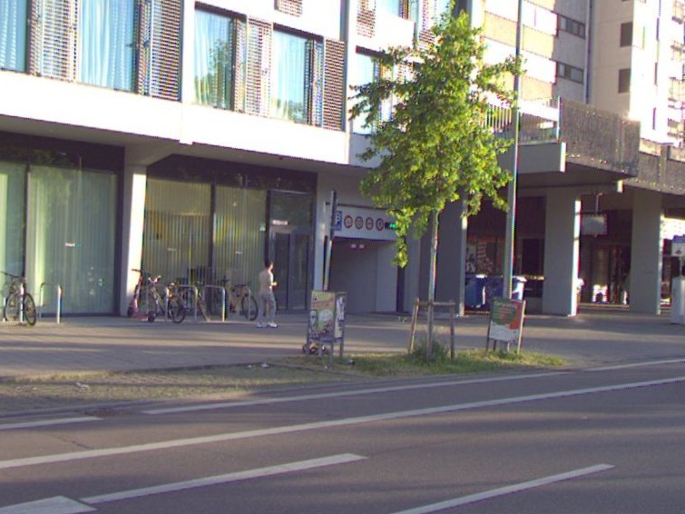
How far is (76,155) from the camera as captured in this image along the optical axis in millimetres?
21335

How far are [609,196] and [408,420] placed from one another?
3428 centimetres

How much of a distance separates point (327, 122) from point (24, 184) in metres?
11.2

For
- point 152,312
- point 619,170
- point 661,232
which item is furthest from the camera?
point 661,232

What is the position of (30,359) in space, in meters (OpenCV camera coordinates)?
(-4.79, 1.51, 13.29)

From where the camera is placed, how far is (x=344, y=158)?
82.2ft

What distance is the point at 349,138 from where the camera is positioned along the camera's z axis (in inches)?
993

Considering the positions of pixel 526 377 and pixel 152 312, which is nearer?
pixel 526 377

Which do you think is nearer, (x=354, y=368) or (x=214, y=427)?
(x=214, y=427)

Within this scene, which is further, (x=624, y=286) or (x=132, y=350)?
(x=624, y=286)

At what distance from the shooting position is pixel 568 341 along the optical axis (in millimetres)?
23115

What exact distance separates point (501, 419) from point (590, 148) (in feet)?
65.4

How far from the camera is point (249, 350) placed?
16.4m

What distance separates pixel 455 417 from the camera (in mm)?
10702

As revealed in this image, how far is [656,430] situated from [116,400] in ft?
20.2

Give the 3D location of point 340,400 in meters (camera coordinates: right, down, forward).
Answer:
(-0.05, 1.82, 11.92)

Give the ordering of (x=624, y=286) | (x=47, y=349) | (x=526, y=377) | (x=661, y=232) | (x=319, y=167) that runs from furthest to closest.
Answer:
(x=624, y=286)
(x=661, y=232)
(x=319, y=167)
(x=526, y=377)
(x=47, y=349)

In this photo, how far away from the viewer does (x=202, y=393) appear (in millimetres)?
11936

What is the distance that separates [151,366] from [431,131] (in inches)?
256

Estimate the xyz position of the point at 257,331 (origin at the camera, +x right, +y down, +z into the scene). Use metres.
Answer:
(-1.91, 1.60, 19.82)

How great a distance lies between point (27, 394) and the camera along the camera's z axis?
10884 millimetres

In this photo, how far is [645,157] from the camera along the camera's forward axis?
35.7m

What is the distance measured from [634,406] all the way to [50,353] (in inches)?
337
